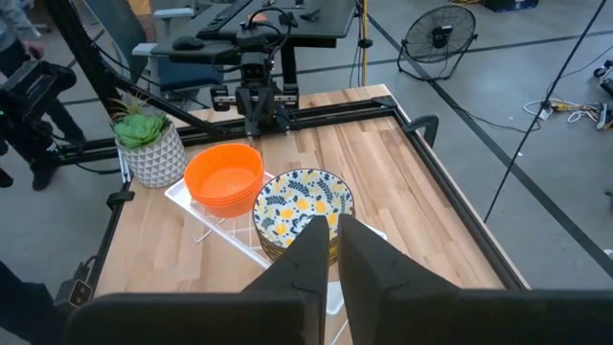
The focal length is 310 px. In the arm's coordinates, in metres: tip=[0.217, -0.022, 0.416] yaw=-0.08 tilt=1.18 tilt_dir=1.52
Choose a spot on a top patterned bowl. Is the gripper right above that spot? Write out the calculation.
Top patterned bowl: at (305, 195)
Spot straight below the gripper: below the picture
Error right in the picture ≈ -0.024 m
Error up in the picture ≈ 0.229 m
Picture right, in the arm's axes = (cos(yaw), sin(yaw)) = (cos(-0.08), sin(-0.08)) = (0.997, -0.080)
Picture up, in the arm's axes = (-sin(yaw), cos(yaw)) = (0.080, 0.997)
Move = error right · picture right + error up · picture up = -0.024 · (0.997, -0.080) + 0.229 · (0.080, 0.997) = (-0.006, 0.230) m
Target = tip + move = (0.217, -0.022) + (-0.006, 0.230) = (0.211, 0.208) m
Distance to move = √((-0.006)² + 0.230²) = 0.230 m
Lined up (within 0.02 m)? 0.230 ≥ 0.02, so no
